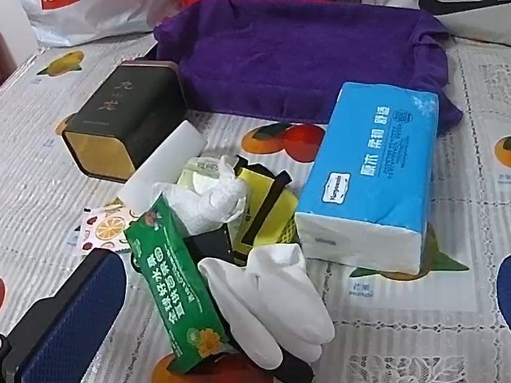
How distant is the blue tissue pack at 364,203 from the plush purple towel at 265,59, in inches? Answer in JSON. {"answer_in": 11.8}
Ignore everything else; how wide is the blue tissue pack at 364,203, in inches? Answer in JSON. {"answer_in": 3.4}
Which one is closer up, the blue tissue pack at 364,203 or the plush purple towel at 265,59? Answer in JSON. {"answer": "blue tissue pack"}
